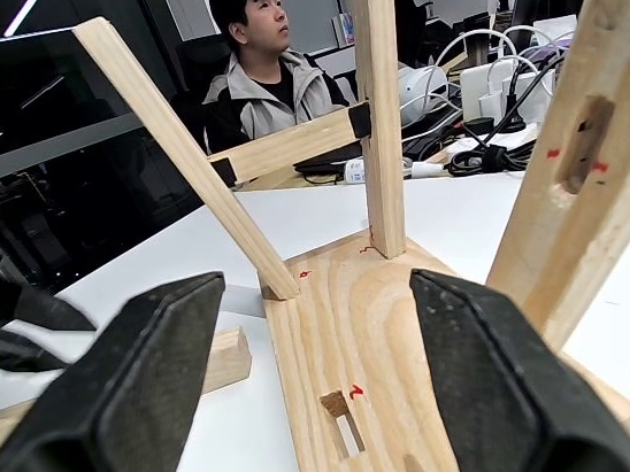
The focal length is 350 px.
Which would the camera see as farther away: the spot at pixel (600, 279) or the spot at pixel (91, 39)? the spot at pixel (91, 39)
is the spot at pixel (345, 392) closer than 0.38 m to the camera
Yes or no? yes
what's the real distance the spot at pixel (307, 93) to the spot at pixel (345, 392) 1.073 m
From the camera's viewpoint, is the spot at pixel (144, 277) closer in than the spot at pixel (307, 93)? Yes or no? yes
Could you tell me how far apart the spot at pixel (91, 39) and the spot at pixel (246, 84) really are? 0.924 m
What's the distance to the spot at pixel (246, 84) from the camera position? 1.064 m
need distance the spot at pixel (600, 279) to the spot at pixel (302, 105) 1.087 m
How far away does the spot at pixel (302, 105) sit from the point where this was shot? 1.113 m
